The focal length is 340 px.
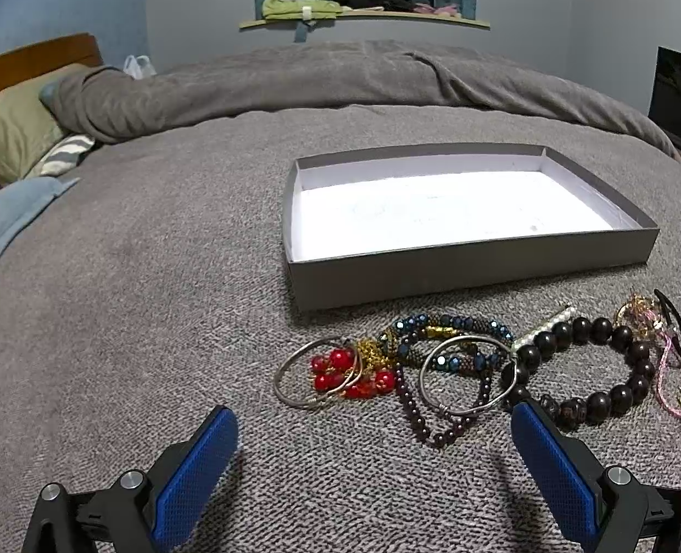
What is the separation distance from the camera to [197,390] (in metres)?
0.157

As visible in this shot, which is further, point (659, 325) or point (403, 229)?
point (403, 229)

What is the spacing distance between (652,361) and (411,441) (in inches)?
6.11

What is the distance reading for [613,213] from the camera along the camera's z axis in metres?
0.242

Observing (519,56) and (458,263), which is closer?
(458,263)

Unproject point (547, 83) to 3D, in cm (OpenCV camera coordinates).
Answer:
(49.1, -50.2, 62.5)

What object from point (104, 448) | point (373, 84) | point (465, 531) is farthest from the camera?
point (373, 84)

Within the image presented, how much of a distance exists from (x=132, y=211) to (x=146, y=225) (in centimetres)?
6.6

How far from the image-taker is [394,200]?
30.6 cm

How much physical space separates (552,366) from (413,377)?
0.251 ft

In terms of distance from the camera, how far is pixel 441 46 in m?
1.097

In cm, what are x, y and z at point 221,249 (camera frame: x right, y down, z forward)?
(-9.8, -2.3, 26.5)

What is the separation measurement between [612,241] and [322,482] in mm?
240

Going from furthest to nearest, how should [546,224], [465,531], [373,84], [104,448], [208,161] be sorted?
[373,84] → [208,161] → [546,224] → [104,448] → [465,531]

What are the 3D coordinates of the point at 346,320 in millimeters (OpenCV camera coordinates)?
(4, 25, 196)

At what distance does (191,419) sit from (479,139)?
506 millimetres

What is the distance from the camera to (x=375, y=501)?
0.336 ft

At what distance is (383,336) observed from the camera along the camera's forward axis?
0.173 metres

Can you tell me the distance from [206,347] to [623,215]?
0.356m

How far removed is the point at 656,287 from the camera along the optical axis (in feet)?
0.589

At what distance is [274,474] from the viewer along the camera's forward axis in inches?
4.55

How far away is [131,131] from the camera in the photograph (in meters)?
0.719

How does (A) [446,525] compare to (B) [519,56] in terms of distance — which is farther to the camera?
(B) [519,56]
